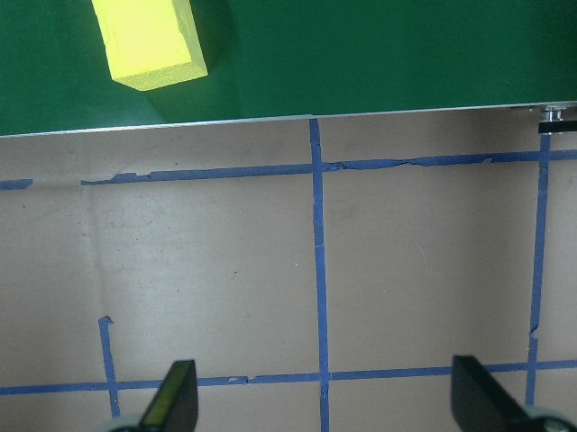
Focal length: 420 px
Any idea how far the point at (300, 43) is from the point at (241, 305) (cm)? 28.1
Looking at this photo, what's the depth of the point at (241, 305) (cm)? 47.0
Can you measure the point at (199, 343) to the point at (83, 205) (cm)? 20.0
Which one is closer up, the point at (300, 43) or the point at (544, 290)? point at (300, 43)
